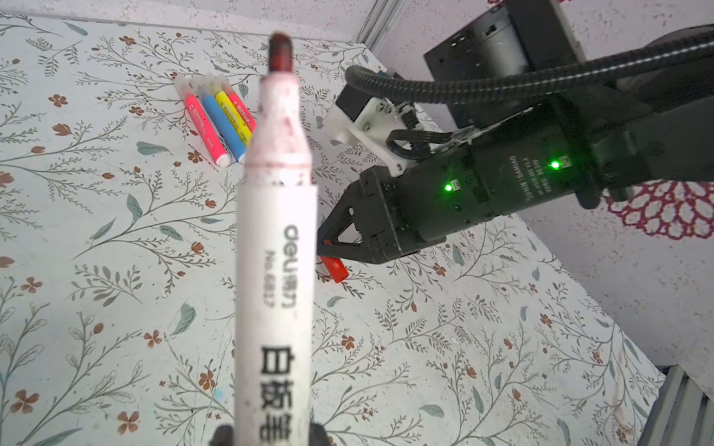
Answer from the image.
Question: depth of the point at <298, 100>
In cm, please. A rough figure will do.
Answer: Depth: 7 centimeters.

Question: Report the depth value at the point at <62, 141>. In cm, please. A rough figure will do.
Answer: Close to 29 centimeters.

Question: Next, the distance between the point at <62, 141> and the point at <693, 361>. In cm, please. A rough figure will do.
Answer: About 84 centimeters.

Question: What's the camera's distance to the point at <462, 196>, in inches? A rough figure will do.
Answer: Around 11 inches.

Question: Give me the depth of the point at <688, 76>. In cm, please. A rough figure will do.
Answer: The point at <688, 76> sits about 21 centimeters away.

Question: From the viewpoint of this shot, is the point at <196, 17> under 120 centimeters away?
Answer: yes

